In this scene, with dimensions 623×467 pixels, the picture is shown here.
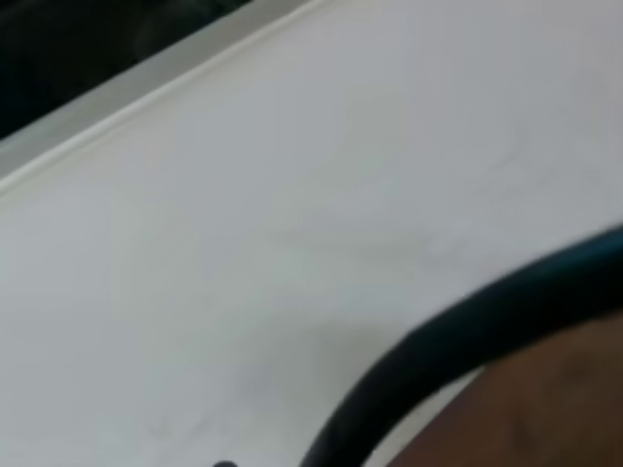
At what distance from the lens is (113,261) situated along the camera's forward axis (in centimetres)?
44.5

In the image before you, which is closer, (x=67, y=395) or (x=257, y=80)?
(x=67, y=395)

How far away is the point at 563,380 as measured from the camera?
0.579 m

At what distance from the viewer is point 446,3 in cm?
59.5

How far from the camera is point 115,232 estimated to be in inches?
17.54

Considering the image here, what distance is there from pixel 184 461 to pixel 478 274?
31.3cm

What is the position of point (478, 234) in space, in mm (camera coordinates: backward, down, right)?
(-624, 1, 151)

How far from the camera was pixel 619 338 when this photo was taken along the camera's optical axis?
1.955 ft

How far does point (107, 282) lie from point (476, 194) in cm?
34.2

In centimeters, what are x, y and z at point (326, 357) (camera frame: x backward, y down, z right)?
(-53.8, 9.9, 1.1)

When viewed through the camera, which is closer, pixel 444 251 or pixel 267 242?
pixel 267 242

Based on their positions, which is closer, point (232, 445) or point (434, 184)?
point (232, 445)

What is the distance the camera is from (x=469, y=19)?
61.0 centimetres

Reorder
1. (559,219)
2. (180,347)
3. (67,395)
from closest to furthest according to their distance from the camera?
(67,395)
(180,347)
(559,219)

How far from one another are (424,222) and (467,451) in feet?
0.636

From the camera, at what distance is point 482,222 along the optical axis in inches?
24.69

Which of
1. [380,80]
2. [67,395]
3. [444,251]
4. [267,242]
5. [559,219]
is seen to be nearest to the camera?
[67,395]

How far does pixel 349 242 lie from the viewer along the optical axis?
1.797 ft

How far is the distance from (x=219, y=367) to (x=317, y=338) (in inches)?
3.40

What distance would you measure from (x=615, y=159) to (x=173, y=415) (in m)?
0.533

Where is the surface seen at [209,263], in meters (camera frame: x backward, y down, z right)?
(-0.482, 0.022, -0.073)

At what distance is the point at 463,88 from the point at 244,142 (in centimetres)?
22.3

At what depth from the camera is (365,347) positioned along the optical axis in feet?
1.838
